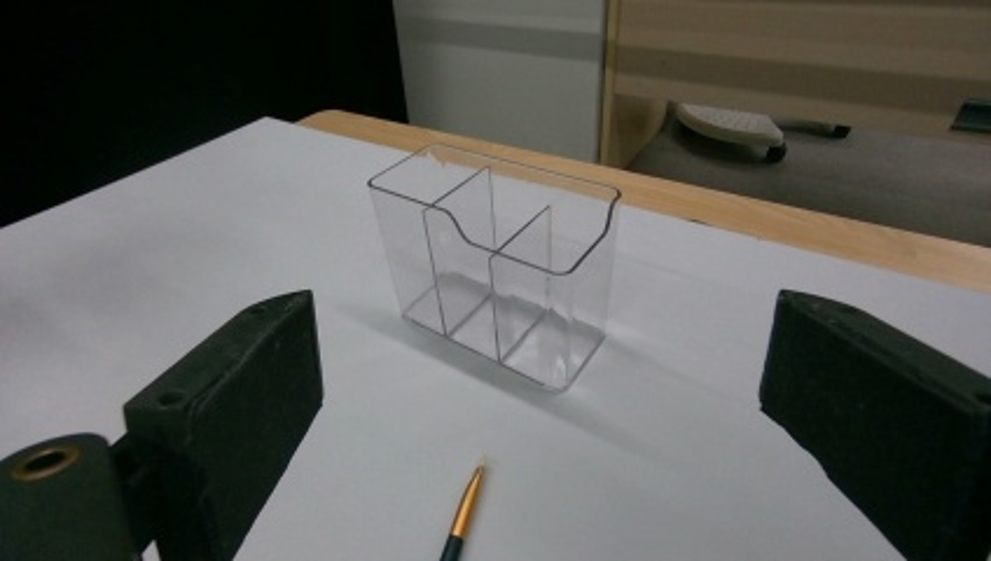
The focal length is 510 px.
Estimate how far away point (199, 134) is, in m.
1.183
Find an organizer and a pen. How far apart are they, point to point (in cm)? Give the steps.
Organizer: at (496, 227), depth ≈ 31.8 cm
Pen: at (463, 520), depth ≈ 22.6 cm
Difference in the image plane ≈ 14.1 cm
Depth difference = 31.8 - 22.6 = 9.2 cm
Straight-line distance = sqrt(difference in the image plane^2 + depth difference^2) = sqrt(14.1^2 + 9.2^2) = 16.8 cm
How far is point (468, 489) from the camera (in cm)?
23.7
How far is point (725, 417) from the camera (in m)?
0.264
